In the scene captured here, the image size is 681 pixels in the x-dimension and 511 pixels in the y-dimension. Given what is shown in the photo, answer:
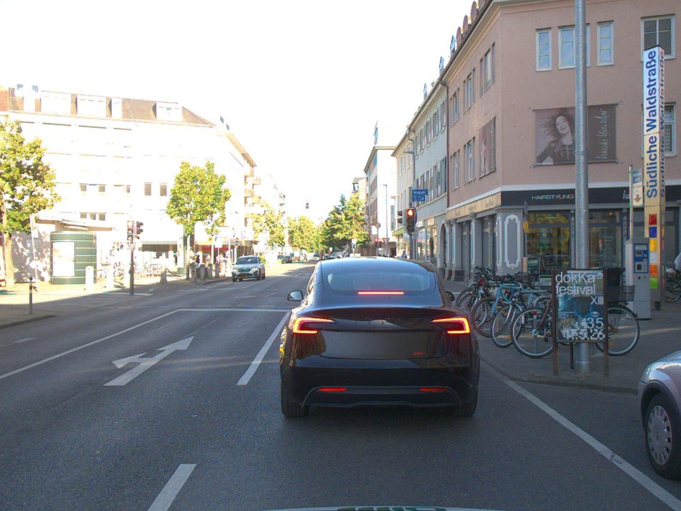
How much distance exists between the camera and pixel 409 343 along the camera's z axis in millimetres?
5722

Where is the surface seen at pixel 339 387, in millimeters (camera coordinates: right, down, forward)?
(-7, 1042, 5683)

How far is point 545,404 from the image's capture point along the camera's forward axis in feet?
22.7

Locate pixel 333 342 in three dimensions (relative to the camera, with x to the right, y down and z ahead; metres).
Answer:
(-0.05, 0.69, 5.74)

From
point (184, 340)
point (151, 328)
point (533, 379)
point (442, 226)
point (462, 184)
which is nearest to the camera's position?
point (533, 379)

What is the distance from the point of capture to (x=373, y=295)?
578 cm

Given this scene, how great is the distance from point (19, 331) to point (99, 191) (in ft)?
224

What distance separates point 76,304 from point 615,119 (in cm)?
2060

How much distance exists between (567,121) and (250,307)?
14.7 metres

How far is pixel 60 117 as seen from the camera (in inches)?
3087

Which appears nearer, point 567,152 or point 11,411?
point 11,411

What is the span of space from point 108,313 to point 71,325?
3.65m

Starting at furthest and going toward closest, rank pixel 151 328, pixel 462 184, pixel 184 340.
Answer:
pixel 462 184, pixel 151 328, pixel 184 340

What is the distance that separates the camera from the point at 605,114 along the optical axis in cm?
2595

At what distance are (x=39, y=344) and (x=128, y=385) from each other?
17.7 feet

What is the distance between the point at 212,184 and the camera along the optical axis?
1768 inches

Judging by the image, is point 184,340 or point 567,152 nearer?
point 184,340

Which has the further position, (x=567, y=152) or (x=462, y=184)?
(x=462, y=184)

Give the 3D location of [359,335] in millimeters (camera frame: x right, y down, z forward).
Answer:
(156, 636, 5735)

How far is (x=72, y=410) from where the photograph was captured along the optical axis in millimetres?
6830

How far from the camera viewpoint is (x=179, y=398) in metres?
7.43

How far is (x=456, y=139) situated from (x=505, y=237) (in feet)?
36.7

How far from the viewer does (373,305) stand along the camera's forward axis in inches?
226
